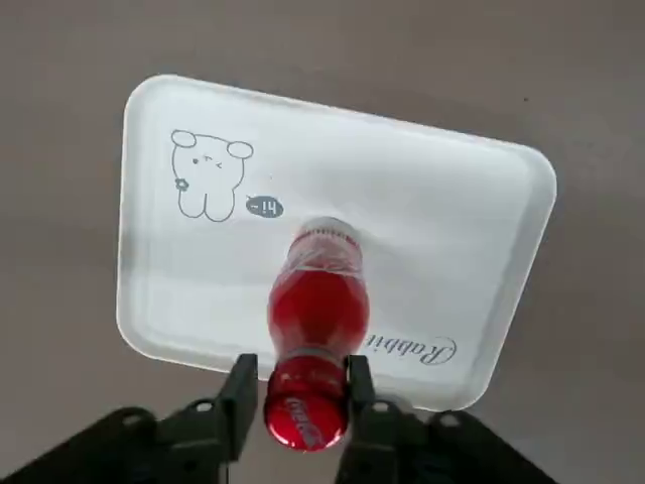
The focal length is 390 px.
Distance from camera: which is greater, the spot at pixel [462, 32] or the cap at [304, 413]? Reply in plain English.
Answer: The spot at pixel [462, 32] is the farther one.
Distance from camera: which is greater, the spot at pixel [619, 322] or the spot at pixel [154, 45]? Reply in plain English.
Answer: The spot at pixel [619, 322] is the farther one.
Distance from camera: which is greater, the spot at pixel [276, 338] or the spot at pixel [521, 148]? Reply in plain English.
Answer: The spot at pixel [521, 148] is the farther one.
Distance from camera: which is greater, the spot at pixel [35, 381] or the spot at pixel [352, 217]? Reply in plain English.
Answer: The spot at pixel [35, 381] is the farther one.
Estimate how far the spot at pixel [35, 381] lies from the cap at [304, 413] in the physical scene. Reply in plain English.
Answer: I get 34.4cm.
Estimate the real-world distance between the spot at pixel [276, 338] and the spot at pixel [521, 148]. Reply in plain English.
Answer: That's roughly 22.1cm.
